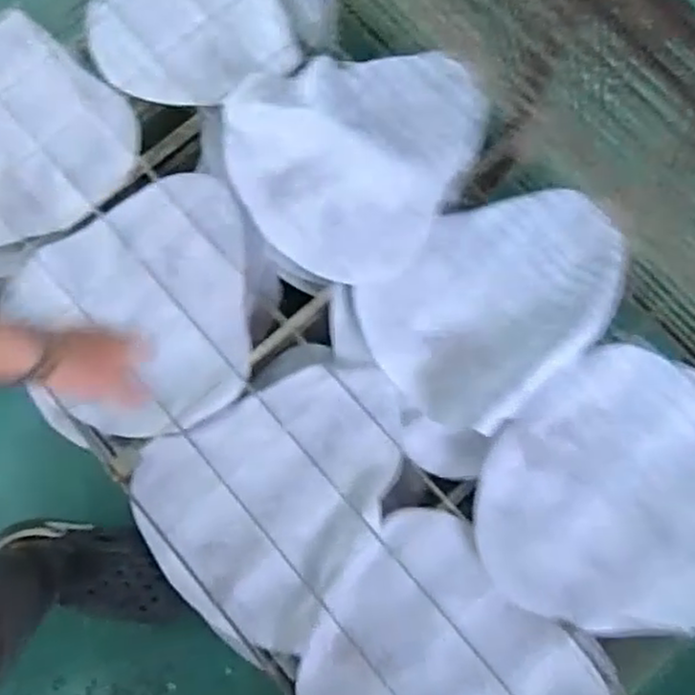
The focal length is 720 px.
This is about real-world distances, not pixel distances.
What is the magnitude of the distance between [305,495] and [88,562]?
1.189 feet

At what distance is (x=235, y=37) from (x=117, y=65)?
17.0cm

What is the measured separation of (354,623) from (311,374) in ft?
0.988

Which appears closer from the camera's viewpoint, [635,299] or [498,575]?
[498,575]

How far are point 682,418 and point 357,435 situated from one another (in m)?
0.400

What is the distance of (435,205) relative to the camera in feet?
3.101

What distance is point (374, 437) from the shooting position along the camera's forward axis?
2.975ft

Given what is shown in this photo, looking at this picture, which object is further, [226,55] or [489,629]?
[226,55]

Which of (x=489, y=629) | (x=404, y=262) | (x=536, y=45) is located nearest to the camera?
(x=489, y=629)

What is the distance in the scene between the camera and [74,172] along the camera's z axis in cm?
97.5

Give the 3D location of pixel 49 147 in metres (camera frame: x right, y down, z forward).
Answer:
(-0.398, -0.267, 0.978)

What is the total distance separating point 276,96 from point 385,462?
0.497 metres

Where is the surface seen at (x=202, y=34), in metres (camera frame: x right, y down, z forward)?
(-0.201, -0.435, 1.009)

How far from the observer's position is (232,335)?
93.1cm

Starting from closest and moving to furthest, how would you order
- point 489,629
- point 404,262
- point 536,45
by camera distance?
point 489,629
point 404,262
point 536,45

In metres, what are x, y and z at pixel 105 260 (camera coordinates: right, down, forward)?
(-0.316, -0.114, 0.957)

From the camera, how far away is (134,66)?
1004 mm

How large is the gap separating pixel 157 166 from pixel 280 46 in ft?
0.781

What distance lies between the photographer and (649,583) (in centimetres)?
84.7

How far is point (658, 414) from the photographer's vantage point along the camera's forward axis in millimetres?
879

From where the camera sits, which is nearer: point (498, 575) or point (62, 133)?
point (498, 575)

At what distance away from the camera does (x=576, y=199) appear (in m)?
0.941

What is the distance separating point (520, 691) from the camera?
2.703ft
